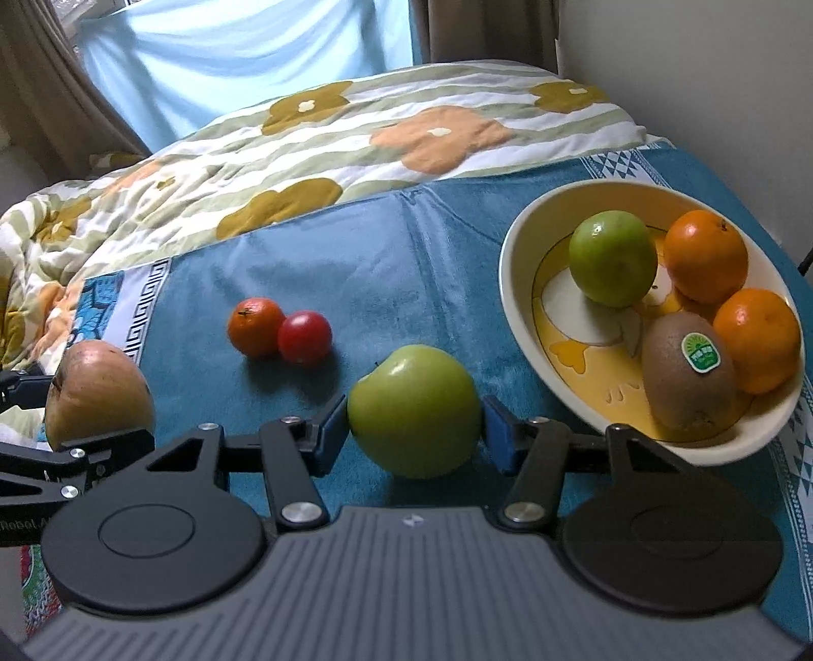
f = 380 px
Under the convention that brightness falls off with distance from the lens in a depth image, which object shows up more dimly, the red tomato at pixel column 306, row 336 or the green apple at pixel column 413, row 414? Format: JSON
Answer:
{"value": "the red tomato"}
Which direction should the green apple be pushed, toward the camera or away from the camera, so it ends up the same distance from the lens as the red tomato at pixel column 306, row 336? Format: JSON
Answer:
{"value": "away from the camera"}
